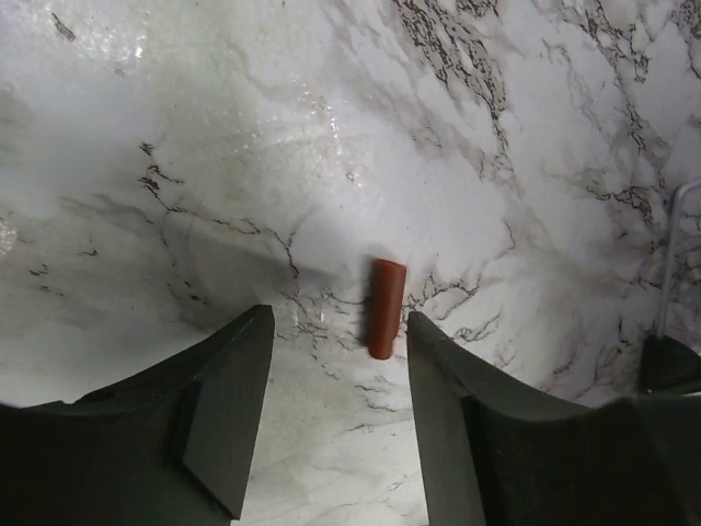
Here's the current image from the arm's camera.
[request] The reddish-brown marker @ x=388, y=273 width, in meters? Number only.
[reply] 0.013
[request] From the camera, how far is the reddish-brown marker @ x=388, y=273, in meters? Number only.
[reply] 0.170
